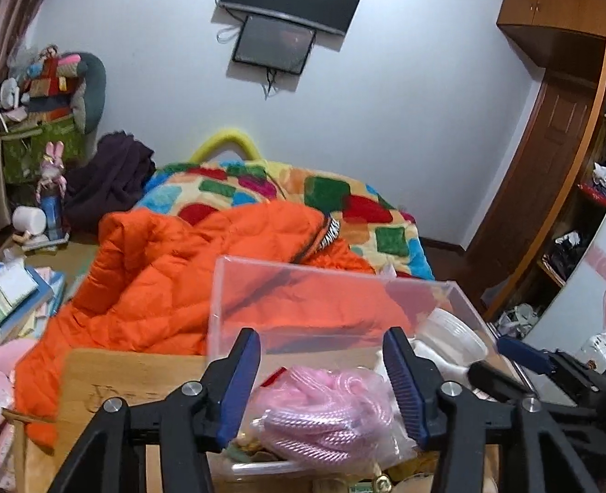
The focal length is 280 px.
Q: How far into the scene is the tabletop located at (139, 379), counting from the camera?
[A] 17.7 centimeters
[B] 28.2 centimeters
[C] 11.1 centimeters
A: A
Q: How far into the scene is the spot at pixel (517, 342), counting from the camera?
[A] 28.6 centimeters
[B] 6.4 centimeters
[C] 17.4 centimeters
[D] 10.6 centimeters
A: C
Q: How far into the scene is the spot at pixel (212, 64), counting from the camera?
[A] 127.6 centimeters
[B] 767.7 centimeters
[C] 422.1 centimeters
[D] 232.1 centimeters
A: A
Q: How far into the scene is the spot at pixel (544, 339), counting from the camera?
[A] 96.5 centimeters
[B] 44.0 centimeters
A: A
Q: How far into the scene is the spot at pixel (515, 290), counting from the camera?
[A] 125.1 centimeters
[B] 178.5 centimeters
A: A
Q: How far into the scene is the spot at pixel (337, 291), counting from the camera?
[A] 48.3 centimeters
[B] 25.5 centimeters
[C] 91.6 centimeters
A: B
